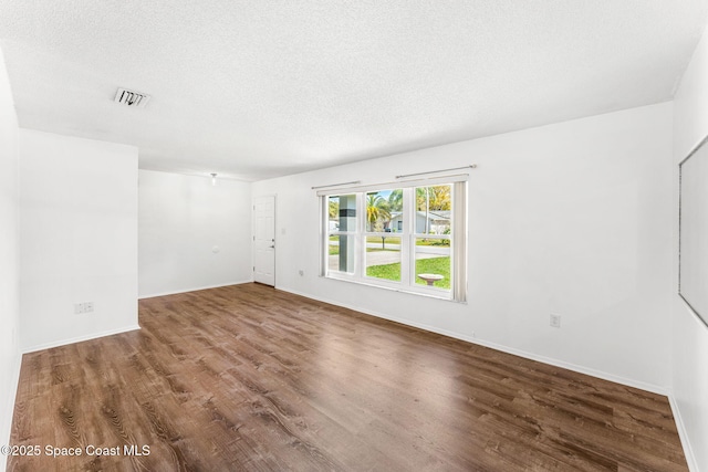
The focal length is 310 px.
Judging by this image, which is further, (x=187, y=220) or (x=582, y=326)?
(x=187, y=220)

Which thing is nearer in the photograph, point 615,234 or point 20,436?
point 20,436

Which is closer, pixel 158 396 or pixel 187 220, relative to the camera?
pixel 158 396

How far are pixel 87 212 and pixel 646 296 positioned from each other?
19.7 ft

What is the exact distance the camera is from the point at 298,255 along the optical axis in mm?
6297

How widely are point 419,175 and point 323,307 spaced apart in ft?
8.89

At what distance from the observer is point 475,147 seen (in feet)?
12.4

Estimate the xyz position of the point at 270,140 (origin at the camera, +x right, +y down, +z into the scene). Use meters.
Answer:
(-1.03, -1.18, 3.86)

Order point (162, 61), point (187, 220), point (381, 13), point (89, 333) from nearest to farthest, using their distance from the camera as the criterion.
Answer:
1. point (381, 13)
2. point (162, 61)
3. point (89, 333)
4. point (187, 220)

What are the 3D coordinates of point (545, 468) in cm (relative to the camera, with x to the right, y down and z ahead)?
(112, 136, 182)

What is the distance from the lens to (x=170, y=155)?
4656 millimetres

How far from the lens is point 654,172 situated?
270 centimetres

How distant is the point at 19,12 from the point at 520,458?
12.0ft

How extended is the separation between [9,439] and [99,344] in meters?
1.84

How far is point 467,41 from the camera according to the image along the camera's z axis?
1.78m

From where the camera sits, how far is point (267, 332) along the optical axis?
4109 mm

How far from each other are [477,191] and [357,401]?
268 cm

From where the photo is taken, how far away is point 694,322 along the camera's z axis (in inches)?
77.2

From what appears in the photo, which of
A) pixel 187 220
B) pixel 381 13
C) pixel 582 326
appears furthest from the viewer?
pixel 187 220

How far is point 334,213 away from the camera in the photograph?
5.80m

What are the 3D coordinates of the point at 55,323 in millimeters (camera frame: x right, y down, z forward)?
(-3498, 1025, 3654)

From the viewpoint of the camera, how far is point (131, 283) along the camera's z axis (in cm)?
420

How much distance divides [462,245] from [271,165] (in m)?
3.44
